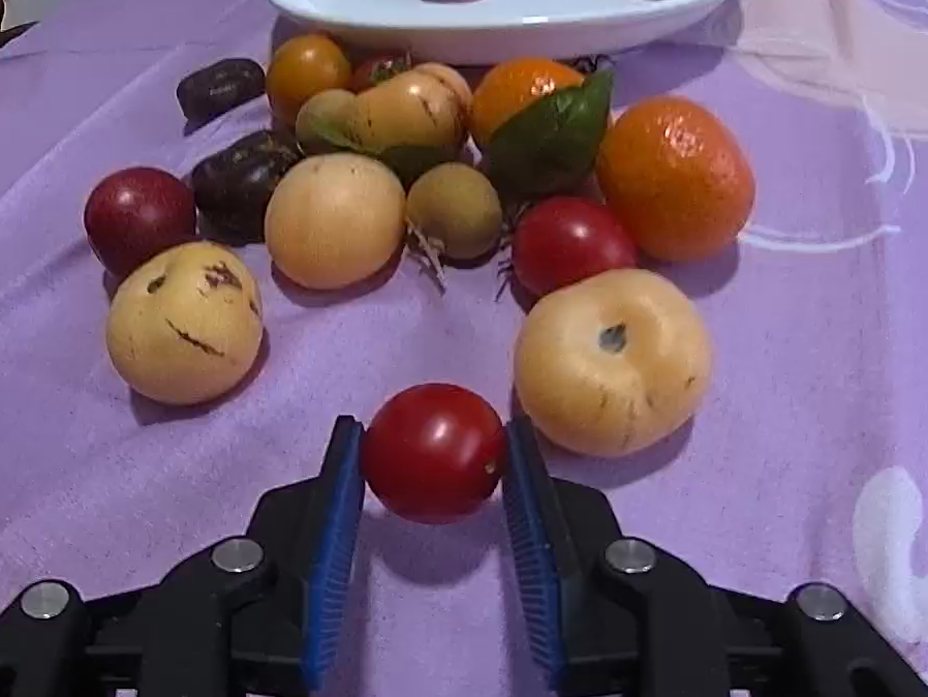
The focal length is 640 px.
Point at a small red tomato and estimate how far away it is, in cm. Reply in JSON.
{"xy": [433, 450], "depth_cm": 10.8}
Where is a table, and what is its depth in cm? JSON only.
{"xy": [803, 323], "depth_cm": 15.6}
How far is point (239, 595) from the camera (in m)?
0.068
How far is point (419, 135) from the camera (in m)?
0.198
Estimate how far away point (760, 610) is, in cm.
6.6
